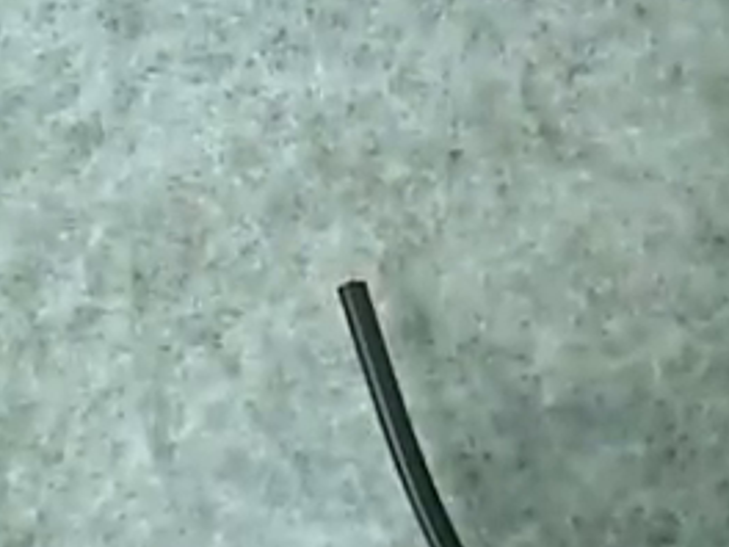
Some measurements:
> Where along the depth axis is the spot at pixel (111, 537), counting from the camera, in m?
approx. 0.154 metres
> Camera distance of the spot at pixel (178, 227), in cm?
approx. 16.1 centimetres
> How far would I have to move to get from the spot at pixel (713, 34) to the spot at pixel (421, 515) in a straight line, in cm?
approx. 6.7 centimetres
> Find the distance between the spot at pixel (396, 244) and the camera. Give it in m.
approx. 0.154 metres
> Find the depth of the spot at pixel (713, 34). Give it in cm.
approx. 15.1 centimetres
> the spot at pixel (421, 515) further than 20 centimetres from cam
no
